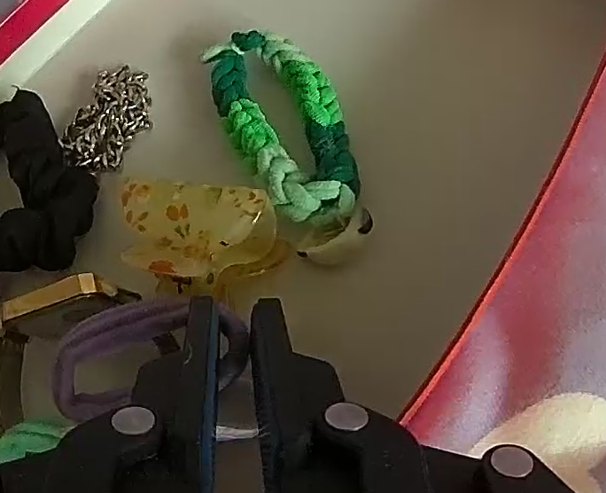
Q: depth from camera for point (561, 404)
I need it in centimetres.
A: 11.6
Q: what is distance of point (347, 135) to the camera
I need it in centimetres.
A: 15.6
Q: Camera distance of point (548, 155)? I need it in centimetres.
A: 14.2
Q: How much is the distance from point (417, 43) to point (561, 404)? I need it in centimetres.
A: 12.0
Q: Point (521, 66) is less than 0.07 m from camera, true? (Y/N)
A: N.
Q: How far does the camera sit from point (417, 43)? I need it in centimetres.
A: 17.1
